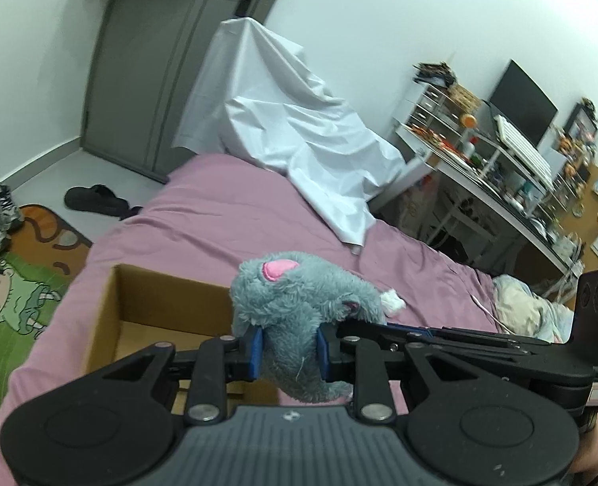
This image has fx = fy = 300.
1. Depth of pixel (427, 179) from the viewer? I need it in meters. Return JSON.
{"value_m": 1.007}
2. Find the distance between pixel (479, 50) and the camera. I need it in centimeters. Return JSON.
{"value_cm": 80.3}
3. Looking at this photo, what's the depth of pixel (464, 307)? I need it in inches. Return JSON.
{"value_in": 24.5}
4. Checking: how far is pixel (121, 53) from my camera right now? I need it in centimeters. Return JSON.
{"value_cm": 94.0}
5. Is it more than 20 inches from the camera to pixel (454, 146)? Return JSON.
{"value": true}
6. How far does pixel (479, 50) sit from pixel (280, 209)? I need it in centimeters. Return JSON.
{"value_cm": 103.1}
